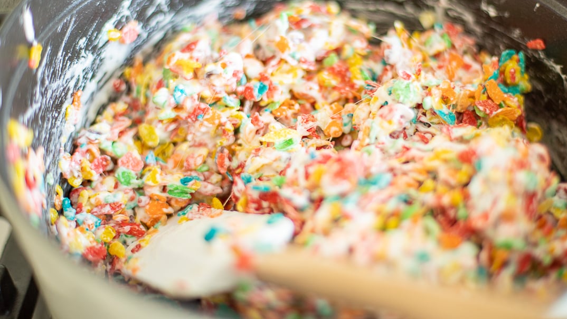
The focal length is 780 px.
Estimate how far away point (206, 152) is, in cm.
38.0
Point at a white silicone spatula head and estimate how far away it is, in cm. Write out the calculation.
Pixel: (206, 251)
Endpoints: (126, 274), (292, 223)
Span in pixels = √((292 − 126)² + (274 − 223)²) = 174 px
True span ≈ 7.0 cm
Distance = focal length × true span ÷ span in pixels = 780 × 7.0 ÷ 174 = 31.4 cm
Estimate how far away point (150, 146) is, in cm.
38.7
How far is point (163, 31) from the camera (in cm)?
42.1
